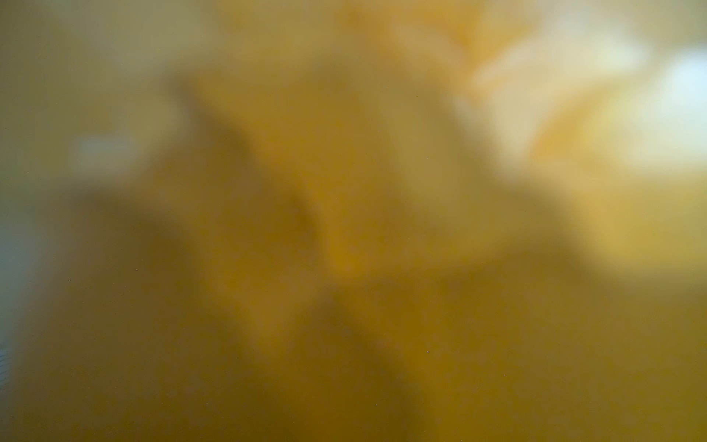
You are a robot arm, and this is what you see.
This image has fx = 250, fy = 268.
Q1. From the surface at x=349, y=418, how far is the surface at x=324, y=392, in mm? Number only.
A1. 7

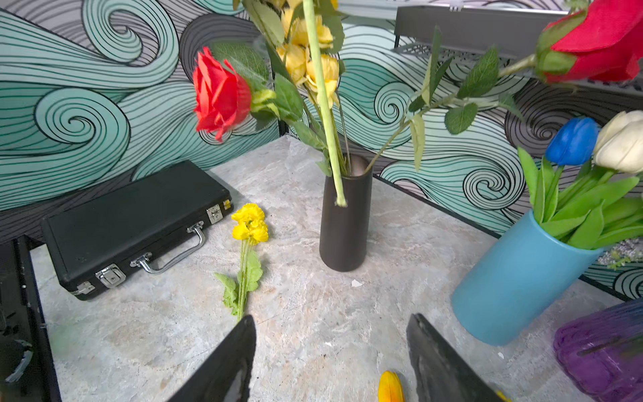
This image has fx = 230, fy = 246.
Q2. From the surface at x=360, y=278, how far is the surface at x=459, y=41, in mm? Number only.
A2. 408

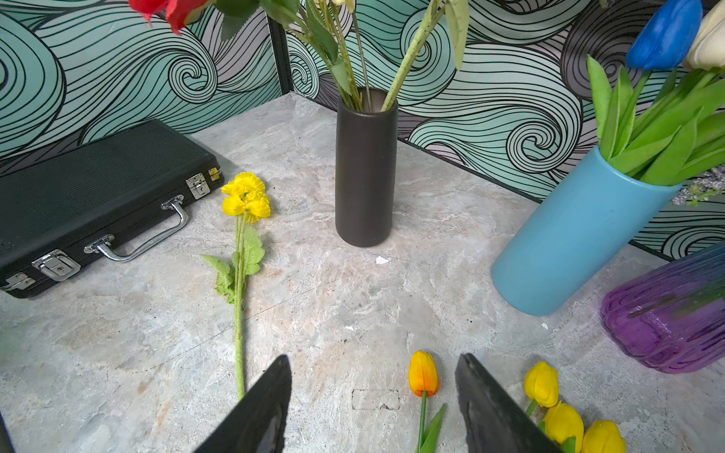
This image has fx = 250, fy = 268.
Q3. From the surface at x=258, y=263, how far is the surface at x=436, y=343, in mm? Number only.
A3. 288

